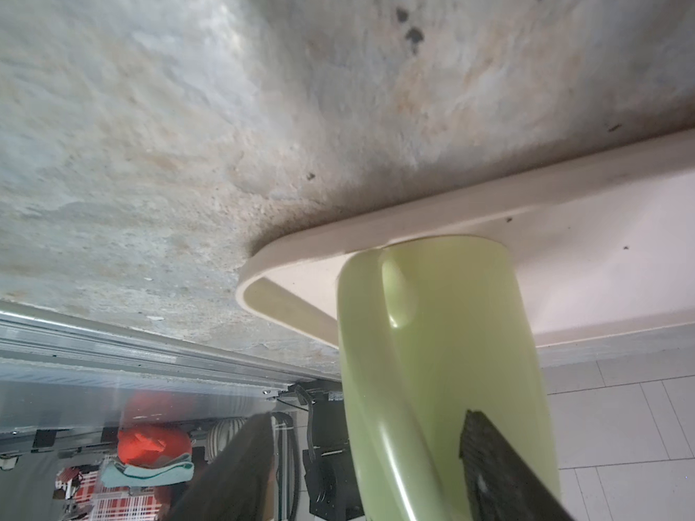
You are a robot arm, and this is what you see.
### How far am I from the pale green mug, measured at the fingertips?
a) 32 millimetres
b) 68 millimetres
a

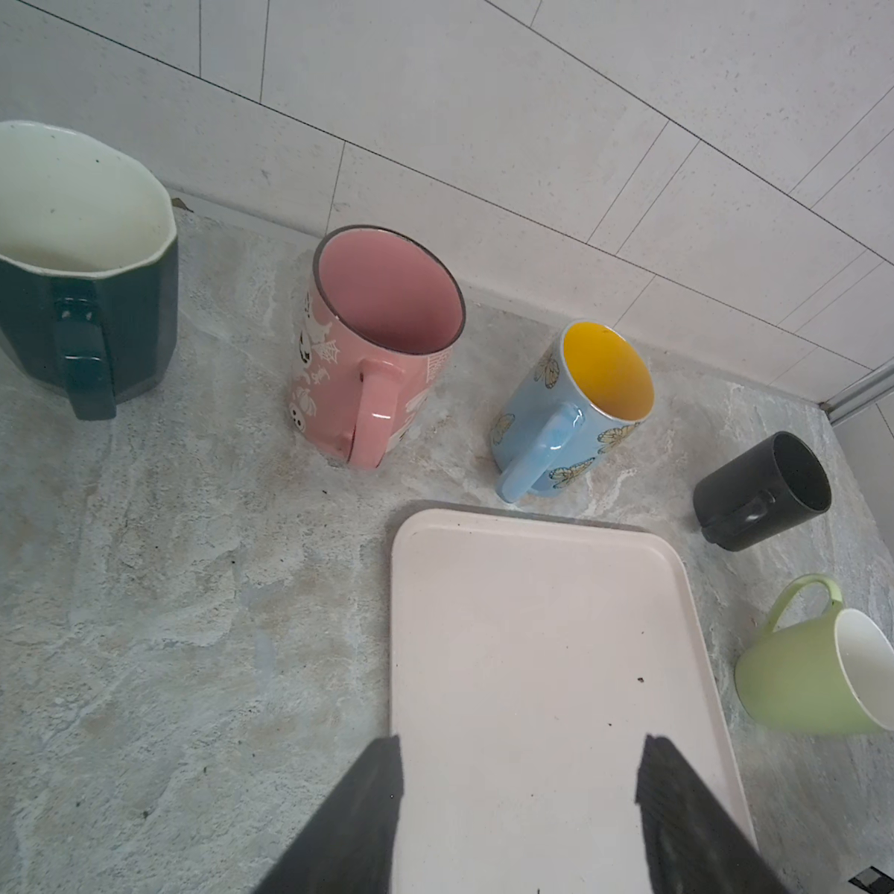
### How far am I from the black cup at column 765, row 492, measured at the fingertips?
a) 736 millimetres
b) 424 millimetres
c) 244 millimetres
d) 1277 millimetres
b

